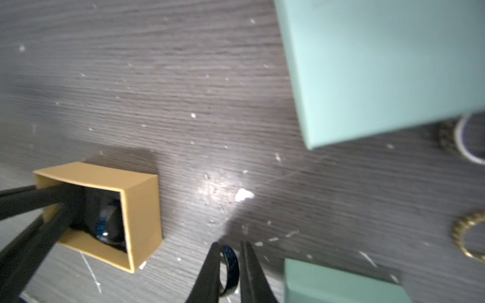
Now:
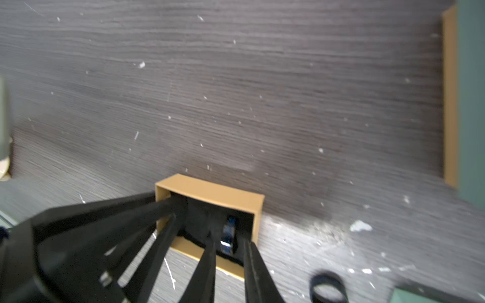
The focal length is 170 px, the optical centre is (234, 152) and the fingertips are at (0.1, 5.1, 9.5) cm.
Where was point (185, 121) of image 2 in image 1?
[71, 104]
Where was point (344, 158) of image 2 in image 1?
[215, 121]
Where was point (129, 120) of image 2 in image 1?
[24, 112]
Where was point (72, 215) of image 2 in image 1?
out of view
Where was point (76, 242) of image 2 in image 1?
out of view
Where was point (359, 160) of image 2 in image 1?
[228, 121]
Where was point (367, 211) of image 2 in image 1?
[246, 176]
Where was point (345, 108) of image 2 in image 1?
[205, 64]
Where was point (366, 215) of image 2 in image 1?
[246, 181]
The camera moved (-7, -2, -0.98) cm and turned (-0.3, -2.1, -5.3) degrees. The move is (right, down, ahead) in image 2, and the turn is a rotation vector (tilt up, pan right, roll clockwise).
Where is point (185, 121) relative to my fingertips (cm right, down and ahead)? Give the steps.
Same point in image 1: (71, 104)
Lens distortion: small
With the camera's turn undone = (71, 104) rotated by (0.3, 2.1, 5.3) degrees = (87, 91)
Parallax in x = 87 - 185 = -98 px
Pixels from centre = 87 - 234 = -147 px
Depth = (focal length × move right - pixels from centre × move ahead) / parallax = (170 × (-7) - (-147) × (-0.98)) / (-98) = (-1190 - 144.06) / (-98) = -1334.06 / (-98) = 13.6 cm
Right of the camera = (x - centre x) × depth / focal length = (185 - 234) × 13.6 / 170 = -3.9 cm
Down from the camera = (y - centre y) × depth / focal length = (121 - 152) × 13.6 / 170 = -2.5 cm
Offset = (right, down, depth) - fingertips = (-3.9, -2.5, 13.6) - (0.1, 5.1, 9.5) = (-4.0, -7.6, 4.1) cm
Would the fingertips close on that exact spot? no
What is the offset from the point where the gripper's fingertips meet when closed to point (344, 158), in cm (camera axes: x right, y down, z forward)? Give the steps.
Same point in image 1: (215, 121)
Lens distortion: small
With the camera's turn undone = (215, 121) rotated by (0.3, 2.1, 5.3) degrees = (224, 119)
Parallax in x = 224 - 344 = -120 px
Pixels from centre = 224 - 234 = -10 px
Depth = (focal length × move right - pixels from centre × move ahead) / parallax = (170 × (-7) - (-10) × (-0.98)) / (-120) = (-1190 - 9.8) / (-120) = -1199.8 / (-120) = 10.0 cm
Right of the camera = (x - centre x) × depth / focal length = (344 - 234) × 10.0 / 170 = 6.5 cm
Down from the camera = (y - centre y) × depth / focal length = (158 - 152) × 10.0 / 170 = 0.4 cm
Offset = (right, down, depth) - fingertips = (6.5, 0.4, 10.0) - (0.1, 5.1, 9.5) = (6.4, -4.7, 0.5) cm
Would the fingertips close on that exact spot? no
